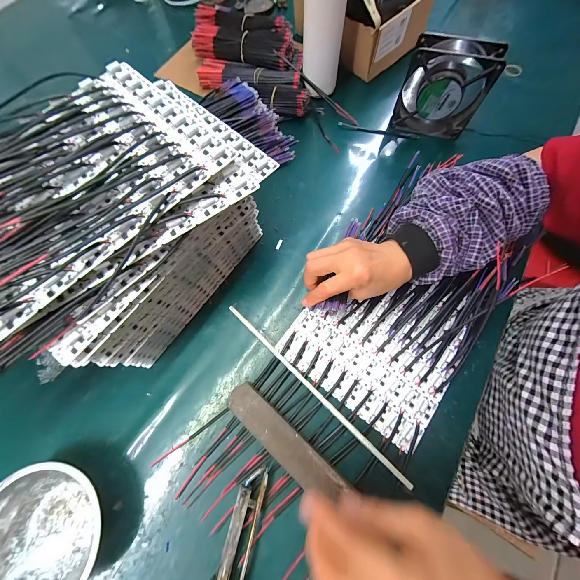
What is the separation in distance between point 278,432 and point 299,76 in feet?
1.858

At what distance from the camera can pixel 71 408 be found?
311 millimetres

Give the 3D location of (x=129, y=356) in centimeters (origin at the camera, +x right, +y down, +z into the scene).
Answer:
(-17.9, 7.4, 28.1)

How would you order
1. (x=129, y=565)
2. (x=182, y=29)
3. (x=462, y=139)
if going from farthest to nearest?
(x=182, y=29) → (x=462, y=139) → (x=129, y=565)

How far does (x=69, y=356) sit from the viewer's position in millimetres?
216

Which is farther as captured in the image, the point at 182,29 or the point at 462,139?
the point at 182,29

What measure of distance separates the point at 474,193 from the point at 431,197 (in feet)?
0.141

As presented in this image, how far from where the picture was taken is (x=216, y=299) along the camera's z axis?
358 mm

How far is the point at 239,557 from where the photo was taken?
258 millimetres

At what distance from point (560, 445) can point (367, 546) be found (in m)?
0.165

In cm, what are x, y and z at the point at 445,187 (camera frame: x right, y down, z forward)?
(19.0, -12.5, 30.7)

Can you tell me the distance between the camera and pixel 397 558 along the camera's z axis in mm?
178

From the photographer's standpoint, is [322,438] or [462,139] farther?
[462,139]

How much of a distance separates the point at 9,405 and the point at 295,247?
0.409 metres

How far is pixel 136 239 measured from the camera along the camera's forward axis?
21.8cm

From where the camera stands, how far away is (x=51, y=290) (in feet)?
0.658

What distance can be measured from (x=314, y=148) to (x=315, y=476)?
0.483 metres

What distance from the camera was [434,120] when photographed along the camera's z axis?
1.398 feet

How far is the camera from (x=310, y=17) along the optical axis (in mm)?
385

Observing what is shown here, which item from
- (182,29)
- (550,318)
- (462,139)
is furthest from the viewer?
(182,29)

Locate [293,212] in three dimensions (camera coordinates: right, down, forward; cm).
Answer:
(0.6, -12.6, 40.9)

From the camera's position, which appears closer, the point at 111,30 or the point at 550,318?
the point at 550,318

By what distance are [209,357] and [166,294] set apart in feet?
0.346
